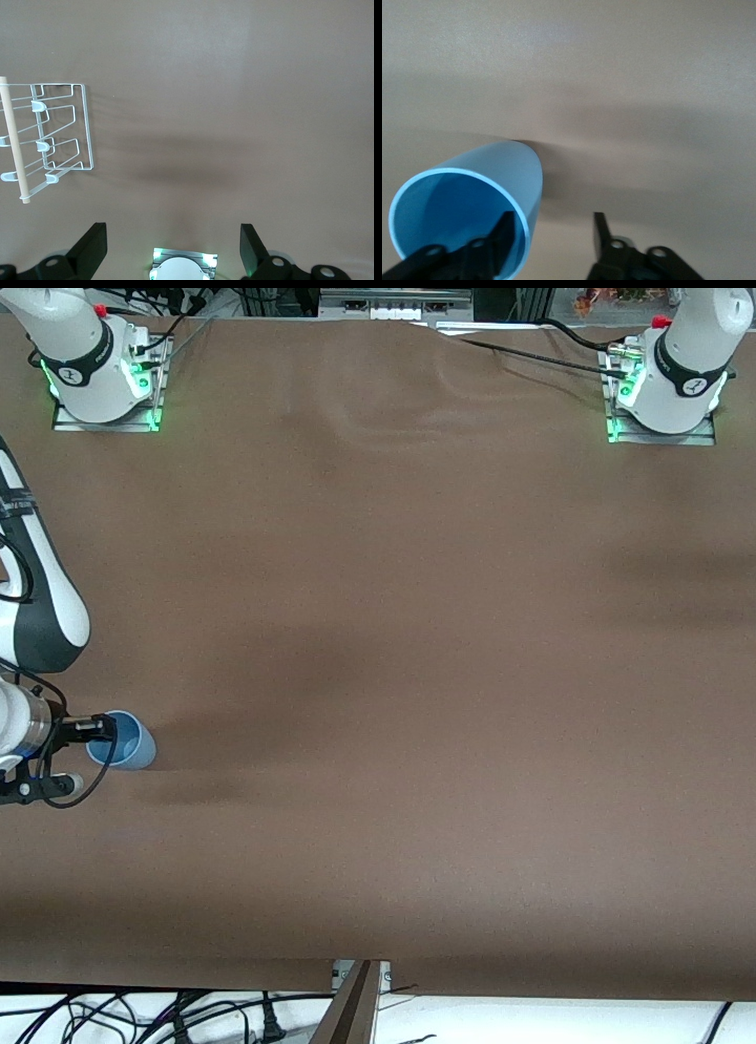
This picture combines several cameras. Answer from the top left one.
I'd like the distance from the camera to the rack seen at x=87, y=128. Measure in cm. Number only.
59.1
the point at x=163, y=184 further than 100cm from cam
no
Estimate the distance between the camera and the point at x=84, y=48. Measure in cm. Number only.
53.9
From the camera, how far is the point at x=146, y=71, in cm? Number only.
54.8
Say how much deeper the point at x=51, y=119 sits than the point at x=22, y=188. Measure in cm. Number only.
14.4
What's the as-the-crow-flies distance from the rack seen at x=87, y=128 to the point at x=146, y=71, in cm? Number only.
21.6
